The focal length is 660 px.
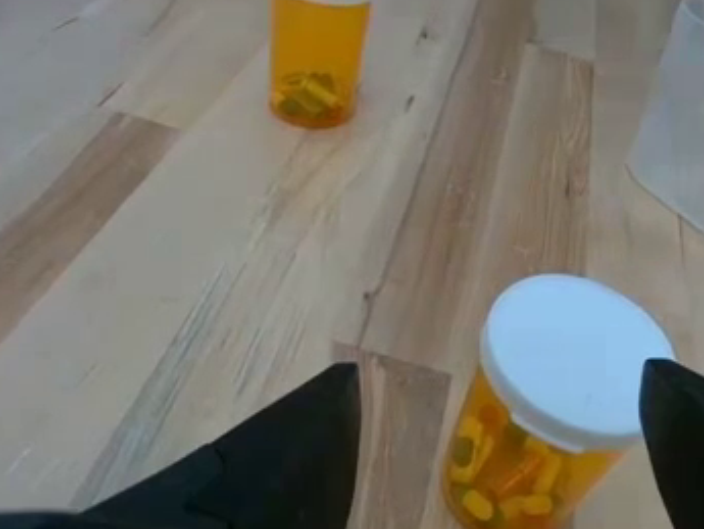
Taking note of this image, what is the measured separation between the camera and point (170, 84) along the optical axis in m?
0.321

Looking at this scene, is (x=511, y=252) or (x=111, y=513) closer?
(x=111, y=513)

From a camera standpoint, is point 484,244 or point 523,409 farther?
point 484,244

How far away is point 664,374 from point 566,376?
0.162 ft

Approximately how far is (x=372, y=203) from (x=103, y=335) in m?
0.115

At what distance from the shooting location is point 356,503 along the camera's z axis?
0.619 ft

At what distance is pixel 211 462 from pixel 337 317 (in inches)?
6.34

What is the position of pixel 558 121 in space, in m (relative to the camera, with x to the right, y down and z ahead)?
(0.111, -0.077, 0.343)

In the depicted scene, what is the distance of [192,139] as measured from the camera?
11.56 inches

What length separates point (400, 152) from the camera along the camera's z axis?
30.7 centimetres

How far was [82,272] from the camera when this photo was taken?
237 mm

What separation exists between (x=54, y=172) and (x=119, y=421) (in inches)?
4.57

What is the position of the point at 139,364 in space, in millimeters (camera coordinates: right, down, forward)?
(-64, 31, 214)

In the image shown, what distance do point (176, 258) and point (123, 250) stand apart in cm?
1.8

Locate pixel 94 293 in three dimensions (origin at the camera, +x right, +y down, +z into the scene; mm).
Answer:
(-83, 10, 231)

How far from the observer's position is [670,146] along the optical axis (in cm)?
28.7

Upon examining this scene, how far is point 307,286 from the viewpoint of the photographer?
24.3 cm

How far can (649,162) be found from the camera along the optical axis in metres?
0.302

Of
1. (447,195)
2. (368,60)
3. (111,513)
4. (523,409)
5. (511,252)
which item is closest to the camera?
(111,513)

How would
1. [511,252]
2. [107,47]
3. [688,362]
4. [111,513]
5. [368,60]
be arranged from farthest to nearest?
[368,60], [107,47], [511,252], [688,362], [111,513]

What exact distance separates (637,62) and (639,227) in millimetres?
173

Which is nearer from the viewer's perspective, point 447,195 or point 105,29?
point 447,195

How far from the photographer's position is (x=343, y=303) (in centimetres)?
23.9
